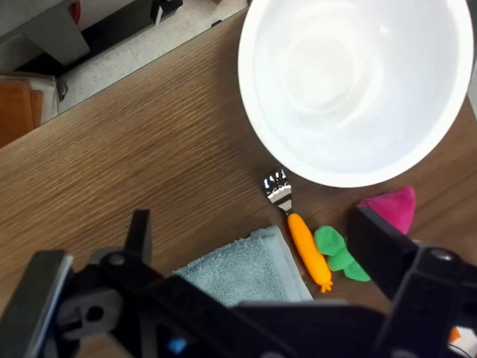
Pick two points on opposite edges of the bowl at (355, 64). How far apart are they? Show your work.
True span ≈ 20.4 cm
Edges: (240, 93), (465, 93)
Apparent span = 465 − 240 = 225 px
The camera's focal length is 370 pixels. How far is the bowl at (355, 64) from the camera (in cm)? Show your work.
Depth = focal length × true span / apparent span = 370 × 20.4 / 225 = 33.5 cm
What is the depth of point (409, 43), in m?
0.346
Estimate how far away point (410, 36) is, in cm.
34.3
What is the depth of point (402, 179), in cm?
41.5
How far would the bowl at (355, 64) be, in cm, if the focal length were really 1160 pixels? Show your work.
Depth = focal length × true span / apparent span = 1160 × 20.4 / 225 = 105.2 cm
